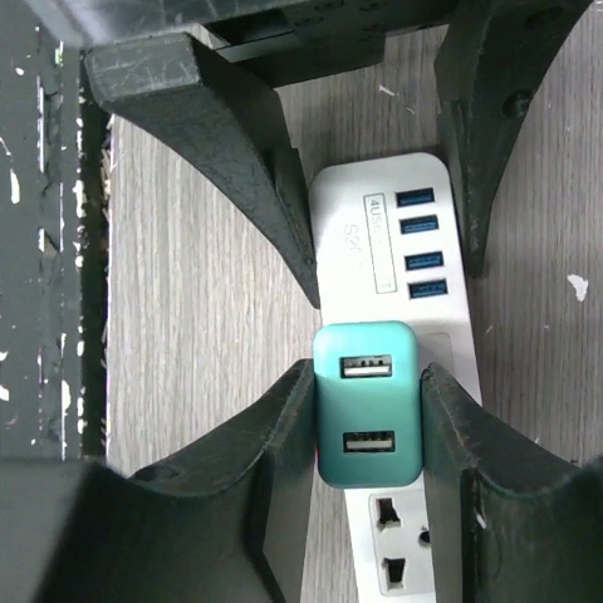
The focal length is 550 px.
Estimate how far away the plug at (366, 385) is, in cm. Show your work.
Real size ≈ 3.9 cm
Opposite edges: (364, 321), (371, 487)
Size in pixels = √((371 - 364)² + (487 - 321)²) = 166 px
Depth = focal length · real size / size in pixels = 550 · 3.9 / 166 = 12.9 cm
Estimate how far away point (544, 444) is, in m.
0.210
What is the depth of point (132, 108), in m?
0.110
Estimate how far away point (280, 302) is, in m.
0.219
